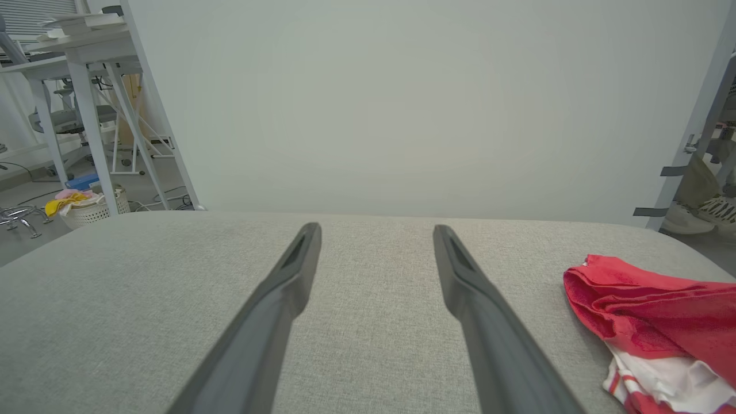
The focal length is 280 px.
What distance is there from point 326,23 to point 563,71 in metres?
0.460

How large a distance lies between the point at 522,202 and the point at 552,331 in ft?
1.449

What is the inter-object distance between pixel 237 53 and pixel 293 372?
2.206 feet

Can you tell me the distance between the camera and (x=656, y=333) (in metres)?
0.223

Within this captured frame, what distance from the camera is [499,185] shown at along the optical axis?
2.061ft

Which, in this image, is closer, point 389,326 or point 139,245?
point 389,326

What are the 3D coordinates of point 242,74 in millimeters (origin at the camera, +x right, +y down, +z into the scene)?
(-290, -307, 656)

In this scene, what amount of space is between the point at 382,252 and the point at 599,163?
1.665 feet

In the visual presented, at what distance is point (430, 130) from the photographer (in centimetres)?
60.9

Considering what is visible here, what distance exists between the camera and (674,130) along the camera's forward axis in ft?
1.647

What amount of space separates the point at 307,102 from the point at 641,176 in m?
0.720

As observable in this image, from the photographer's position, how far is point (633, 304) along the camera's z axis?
0.226 metres

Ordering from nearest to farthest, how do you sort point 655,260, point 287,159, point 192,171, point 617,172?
point 655,260, point 617,172, point 287,159, point 192,171

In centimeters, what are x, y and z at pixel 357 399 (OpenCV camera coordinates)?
(-0.7, 14.7, 21.2)

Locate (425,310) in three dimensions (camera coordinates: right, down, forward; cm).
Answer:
(5.9, 10.5, 28.1)

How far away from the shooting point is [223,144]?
759 millimetres

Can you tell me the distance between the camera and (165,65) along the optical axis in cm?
69.5

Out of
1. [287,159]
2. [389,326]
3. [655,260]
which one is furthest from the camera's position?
[287,159]

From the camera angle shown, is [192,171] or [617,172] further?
[192,171]

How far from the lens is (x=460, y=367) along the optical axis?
22.7 centimetres

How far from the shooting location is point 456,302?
3.23 inches

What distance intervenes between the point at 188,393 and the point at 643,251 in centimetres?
49.9

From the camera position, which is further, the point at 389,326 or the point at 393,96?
the point at 393,96
